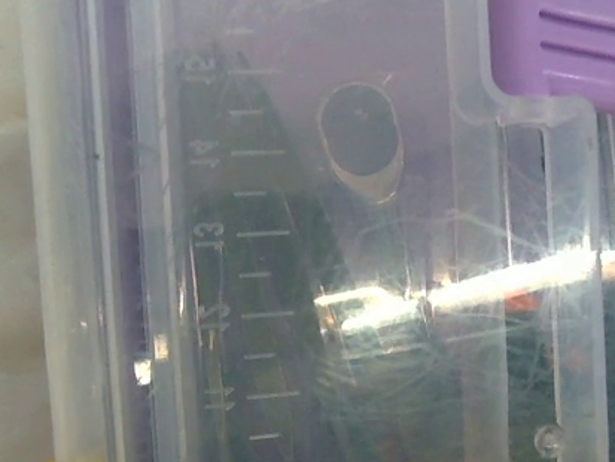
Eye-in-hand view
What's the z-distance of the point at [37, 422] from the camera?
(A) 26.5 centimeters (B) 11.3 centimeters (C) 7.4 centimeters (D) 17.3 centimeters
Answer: (D) 17.3 centimeters
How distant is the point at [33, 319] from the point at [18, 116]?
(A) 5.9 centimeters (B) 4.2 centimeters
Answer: (A) 5.9 centimeters
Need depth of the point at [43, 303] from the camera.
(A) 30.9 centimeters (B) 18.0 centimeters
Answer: (B) 18.0 centimeters
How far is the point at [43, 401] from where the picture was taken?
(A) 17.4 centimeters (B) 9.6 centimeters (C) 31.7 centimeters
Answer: (A) 17.4 centimeters
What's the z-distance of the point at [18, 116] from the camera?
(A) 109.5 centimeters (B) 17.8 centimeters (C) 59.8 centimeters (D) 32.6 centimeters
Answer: (B) 17.8 centimeters
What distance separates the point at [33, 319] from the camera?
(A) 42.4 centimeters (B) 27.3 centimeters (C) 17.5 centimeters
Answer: (C) 17.5 centimeters
